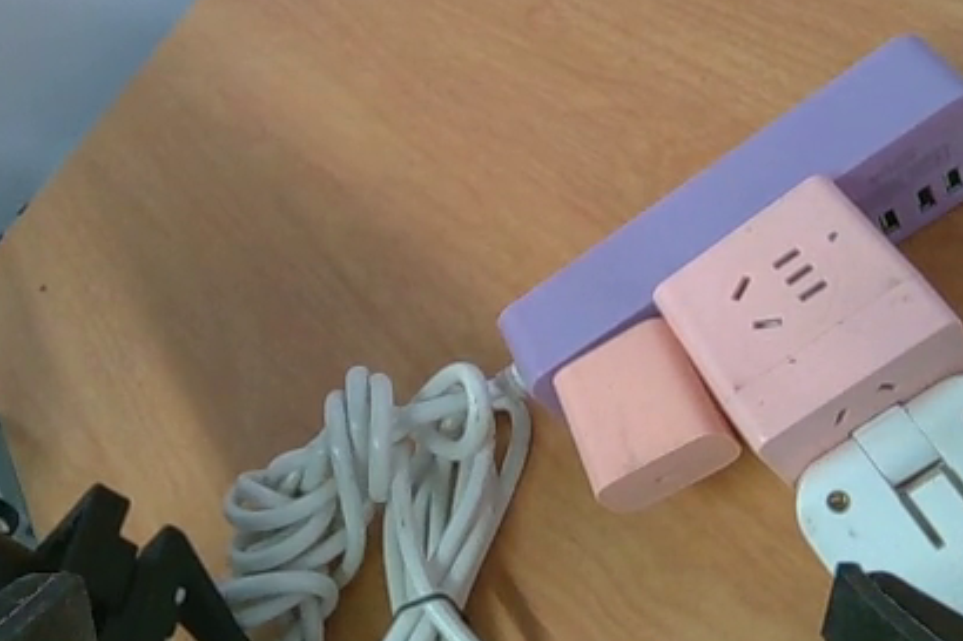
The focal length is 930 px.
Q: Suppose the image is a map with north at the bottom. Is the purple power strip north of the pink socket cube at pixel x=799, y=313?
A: No.
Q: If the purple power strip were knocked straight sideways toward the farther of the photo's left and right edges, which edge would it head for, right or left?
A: Left.
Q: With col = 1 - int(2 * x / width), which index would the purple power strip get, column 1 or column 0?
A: Column 0.
